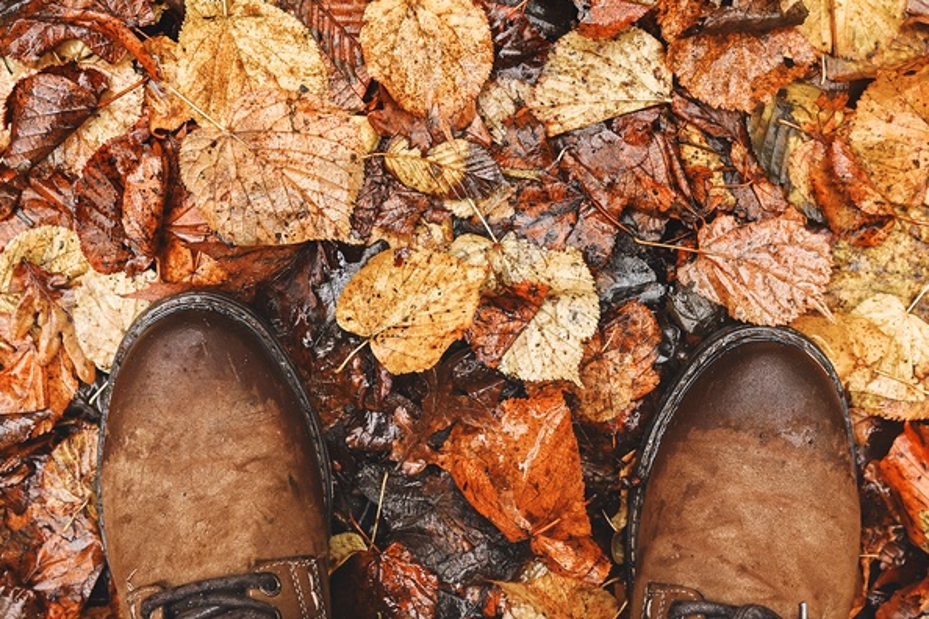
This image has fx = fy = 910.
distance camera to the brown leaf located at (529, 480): 43.4 cm
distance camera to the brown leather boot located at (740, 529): 44.8 cm
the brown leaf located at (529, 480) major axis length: 9.2 cm
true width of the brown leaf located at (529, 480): 5.6 cm
